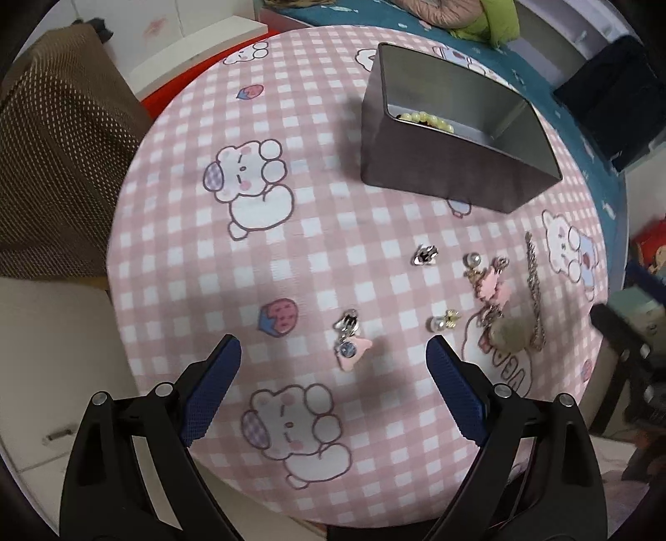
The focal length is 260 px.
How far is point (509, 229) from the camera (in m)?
0.18
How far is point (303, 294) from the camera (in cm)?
15.3
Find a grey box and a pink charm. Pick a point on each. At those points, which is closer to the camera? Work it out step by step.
Grey box: at (498, 160), depth ≈ 12.0 cm
Pink charm: at (350, 352), depth ≈ 14.8 cm
Compare the depths: 12.0 < 14.8
Closer: grey box
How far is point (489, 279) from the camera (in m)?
0.16
